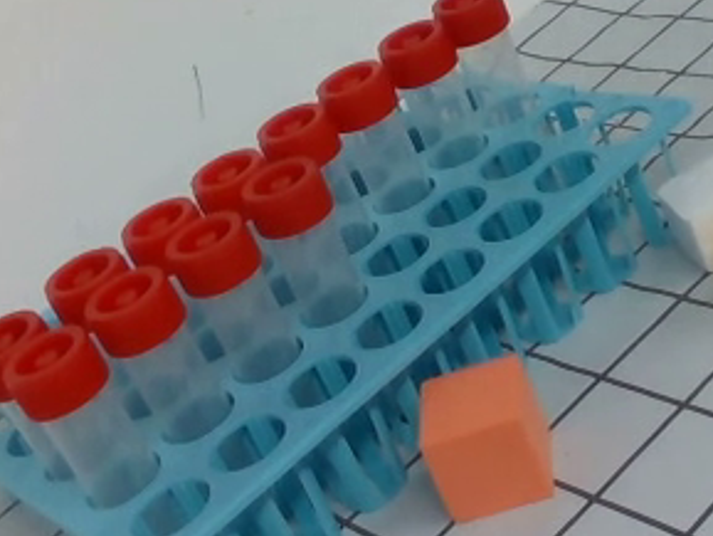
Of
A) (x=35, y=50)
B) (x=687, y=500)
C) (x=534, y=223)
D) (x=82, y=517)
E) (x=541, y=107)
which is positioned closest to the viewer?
(x=687, y=500)

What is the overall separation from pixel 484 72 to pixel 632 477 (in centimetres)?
19.4

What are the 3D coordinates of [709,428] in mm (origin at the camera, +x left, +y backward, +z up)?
(-115, -485, -53)

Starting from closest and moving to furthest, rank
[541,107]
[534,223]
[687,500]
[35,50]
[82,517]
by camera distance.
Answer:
[687,500], [82,517], [534,223], [541,107], [35,50]

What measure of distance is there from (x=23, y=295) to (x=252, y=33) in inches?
6.50

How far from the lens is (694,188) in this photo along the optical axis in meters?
0.557

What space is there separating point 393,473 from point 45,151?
0.809ft

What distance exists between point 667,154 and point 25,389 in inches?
10.23

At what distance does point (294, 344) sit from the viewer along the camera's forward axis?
20.96 inches

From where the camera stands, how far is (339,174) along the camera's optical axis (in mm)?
582

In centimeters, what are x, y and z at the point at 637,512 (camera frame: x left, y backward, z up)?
(-8.7, -46.7, -7.6)

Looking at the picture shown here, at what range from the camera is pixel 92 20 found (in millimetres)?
681

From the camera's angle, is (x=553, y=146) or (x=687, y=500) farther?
(x=553, y=146)

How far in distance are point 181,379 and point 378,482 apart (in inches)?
3.01

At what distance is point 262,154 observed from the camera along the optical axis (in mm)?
574

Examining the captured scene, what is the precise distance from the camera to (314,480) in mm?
506

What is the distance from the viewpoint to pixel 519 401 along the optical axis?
0.477 m

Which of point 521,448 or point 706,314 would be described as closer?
point 521,448

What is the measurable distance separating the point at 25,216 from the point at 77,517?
0.694 ft

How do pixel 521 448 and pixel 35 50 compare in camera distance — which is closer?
pixel 521 448

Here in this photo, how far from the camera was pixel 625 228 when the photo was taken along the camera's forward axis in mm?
583

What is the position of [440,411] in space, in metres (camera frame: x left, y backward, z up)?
(-0.027, -0.489, -0.046)

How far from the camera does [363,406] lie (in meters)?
0.509
